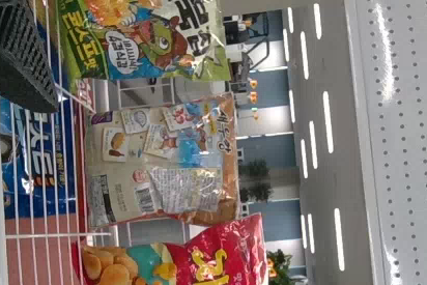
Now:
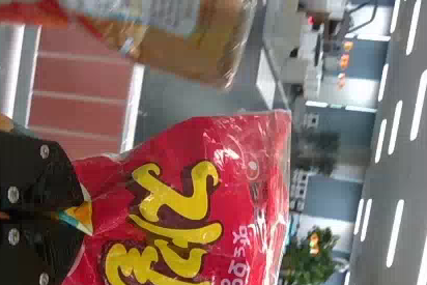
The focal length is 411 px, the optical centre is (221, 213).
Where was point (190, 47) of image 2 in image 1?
[220, 214]
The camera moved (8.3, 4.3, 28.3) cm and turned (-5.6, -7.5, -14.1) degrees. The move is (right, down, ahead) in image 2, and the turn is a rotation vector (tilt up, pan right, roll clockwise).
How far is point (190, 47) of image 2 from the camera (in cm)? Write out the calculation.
In image 1: (220, 214)
Lens distortion: small
Without the rotation = (220, 214) rotated by (5.6, 7.5, 14.1) degrees = (278, 180)
Parallax in y = 180 - 47 = 133 px
Pixels from centre = 180 - 213 = -33 px
Depth = (focal length * move down - pixels from centre * move ahead) / parallax = (411 * 4.3 - (-33) * 28.3) / 133 = (1767.3 - (-933.9)) / 133 = 2701.2 / 133 = 20.3 cm
